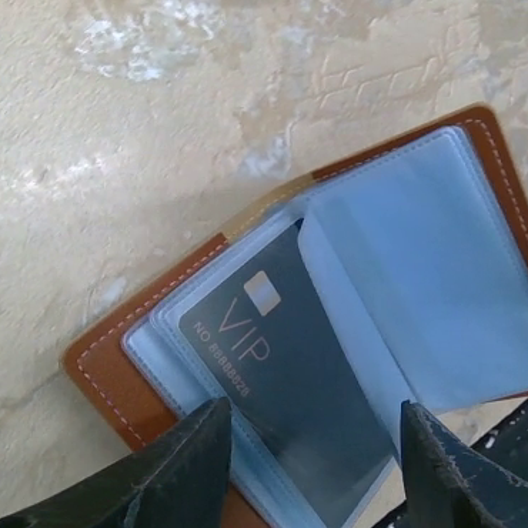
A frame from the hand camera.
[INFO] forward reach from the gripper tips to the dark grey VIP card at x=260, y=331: 2.2 centimeters
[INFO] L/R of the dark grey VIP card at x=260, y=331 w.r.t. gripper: left
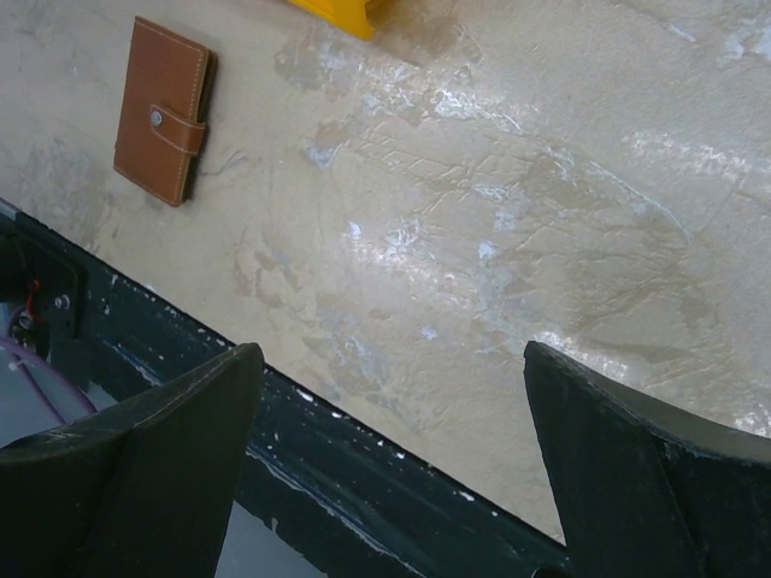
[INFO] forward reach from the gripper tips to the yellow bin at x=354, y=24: 14.0 centimeters
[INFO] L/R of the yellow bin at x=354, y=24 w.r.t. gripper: left
